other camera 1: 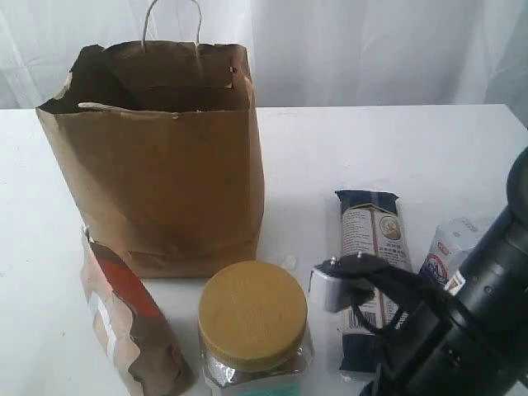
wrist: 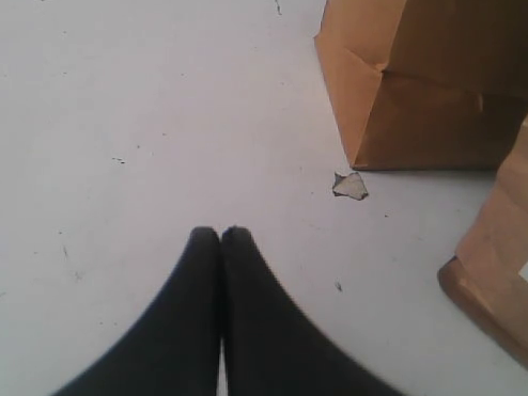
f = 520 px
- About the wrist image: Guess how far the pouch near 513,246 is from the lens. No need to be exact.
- The camera is 22 cm from the pouch near 513,246.
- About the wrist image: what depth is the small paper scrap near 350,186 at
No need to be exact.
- Approximately 31 cm.
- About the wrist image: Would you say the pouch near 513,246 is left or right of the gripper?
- That's right.
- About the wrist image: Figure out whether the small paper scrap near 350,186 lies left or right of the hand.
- Right.
